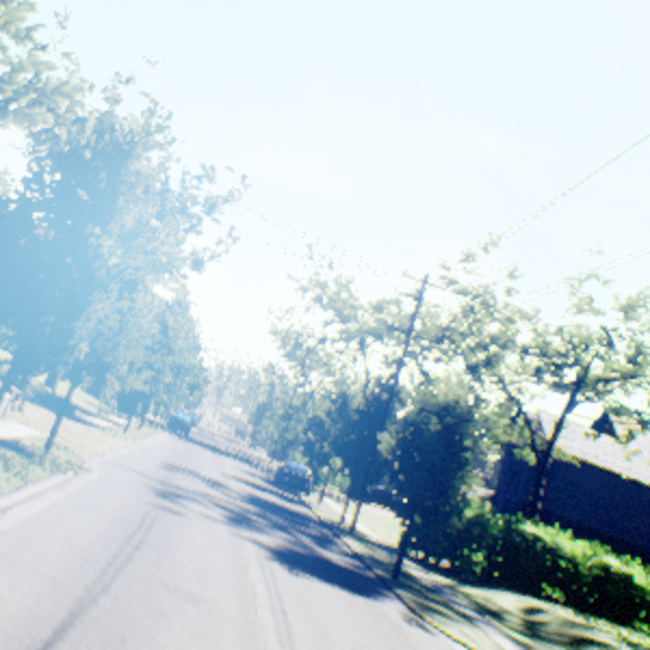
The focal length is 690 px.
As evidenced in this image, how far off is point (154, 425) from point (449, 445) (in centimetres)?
3390

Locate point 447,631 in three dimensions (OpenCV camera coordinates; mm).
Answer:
(2417, 6615, 17993)

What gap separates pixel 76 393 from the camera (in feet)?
154

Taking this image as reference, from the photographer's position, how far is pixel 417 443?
951 inches

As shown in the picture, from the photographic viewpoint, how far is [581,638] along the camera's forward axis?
1047 inches

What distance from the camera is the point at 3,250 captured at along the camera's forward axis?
1182cm

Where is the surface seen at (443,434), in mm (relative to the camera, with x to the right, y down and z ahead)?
(3343, 3140, 23834)

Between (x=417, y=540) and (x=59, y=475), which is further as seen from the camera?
(x=417, y=540)

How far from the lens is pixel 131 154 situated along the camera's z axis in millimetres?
12768

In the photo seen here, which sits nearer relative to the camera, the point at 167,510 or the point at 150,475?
the point at 167,510

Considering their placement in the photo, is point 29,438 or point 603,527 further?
point 603,527

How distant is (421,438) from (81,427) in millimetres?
13782

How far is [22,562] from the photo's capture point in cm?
903

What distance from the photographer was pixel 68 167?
1174cm

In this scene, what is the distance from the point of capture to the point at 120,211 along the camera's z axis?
12.7 meters

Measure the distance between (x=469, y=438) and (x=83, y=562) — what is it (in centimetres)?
1572

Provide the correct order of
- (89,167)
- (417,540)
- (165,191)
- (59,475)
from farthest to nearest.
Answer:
(165,191) > (417,540) > (59,475) > (89,167)

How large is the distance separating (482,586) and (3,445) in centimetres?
2279

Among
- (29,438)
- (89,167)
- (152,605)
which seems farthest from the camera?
(29,438)

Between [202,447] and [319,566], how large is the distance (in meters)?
33.5

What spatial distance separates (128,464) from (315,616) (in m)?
11.6

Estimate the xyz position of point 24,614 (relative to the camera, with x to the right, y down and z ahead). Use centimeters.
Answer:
(-321, 301, 747)

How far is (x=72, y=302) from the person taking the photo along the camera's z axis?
40.0ft
